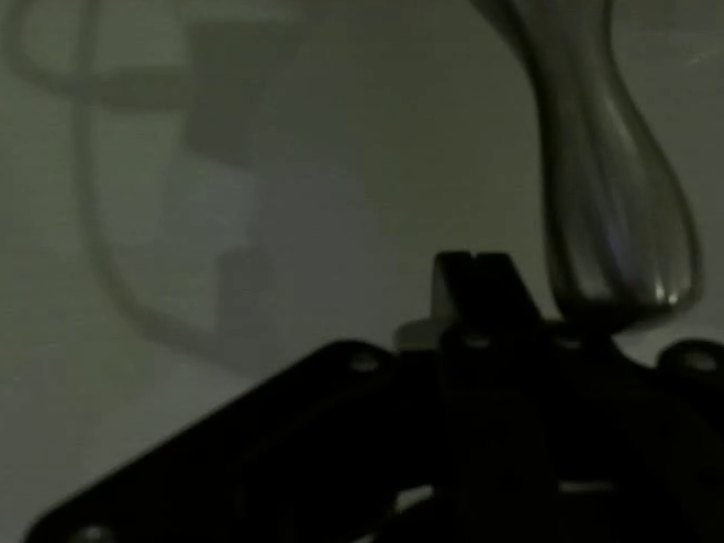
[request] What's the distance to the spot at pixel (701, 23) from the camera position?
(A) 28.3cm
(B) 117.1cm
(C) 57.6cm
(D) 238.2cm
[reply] A
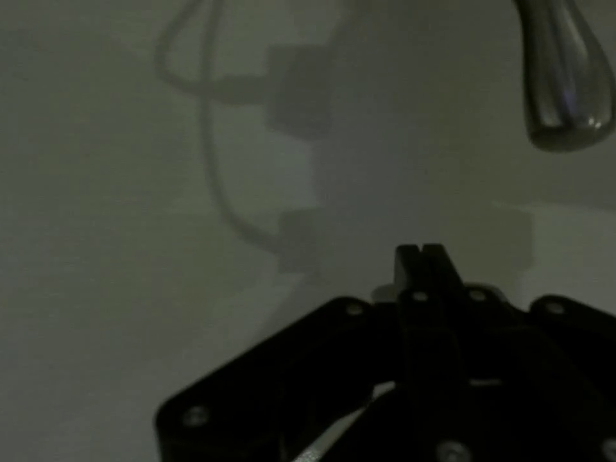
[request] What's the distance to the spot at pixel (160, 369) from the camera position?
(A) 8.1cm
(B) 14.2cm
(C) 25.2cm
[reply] C
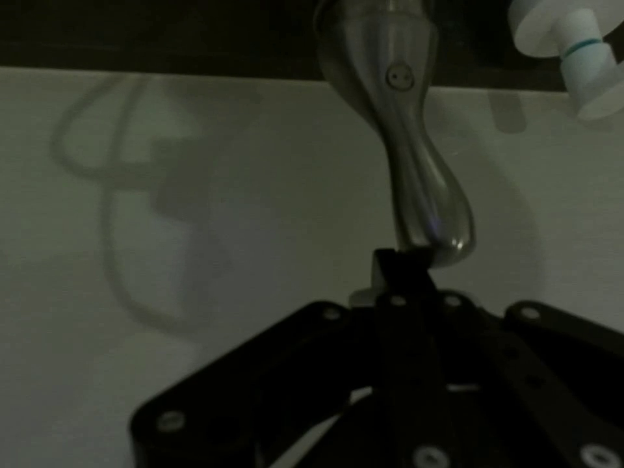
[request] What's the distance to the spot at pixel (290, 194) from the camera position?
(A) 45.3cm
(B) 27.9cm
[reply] B
